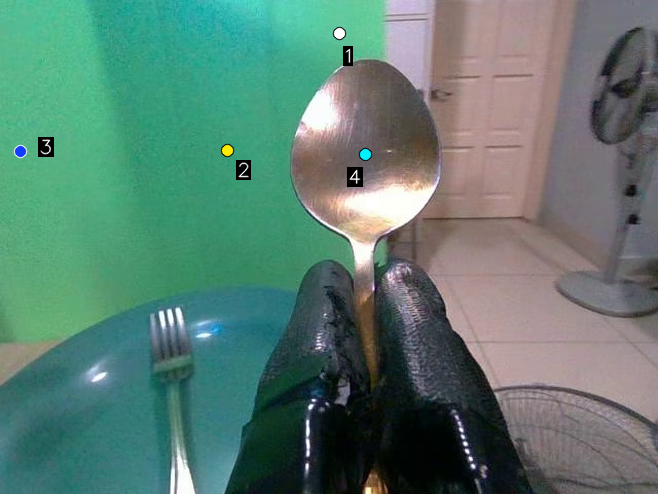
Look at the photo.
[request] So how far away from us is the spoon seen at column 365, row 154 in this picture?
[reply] Roughly 11.6 cm.
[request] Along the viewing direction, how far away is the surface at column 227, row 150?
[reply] Roughly 34.7 cm.
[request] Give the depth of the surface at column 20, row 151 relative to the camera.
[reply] Roughly 35.9 cm.
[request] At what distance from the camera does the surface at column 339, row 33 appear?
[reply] Roughly 30.9 cm.
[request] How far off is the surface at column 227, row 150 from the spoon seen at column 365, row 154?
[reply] Roughly 25.4 cm.
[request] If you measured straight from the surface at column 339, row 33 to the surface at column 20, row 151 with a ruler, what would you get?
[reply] Roughly 28.7 cm.
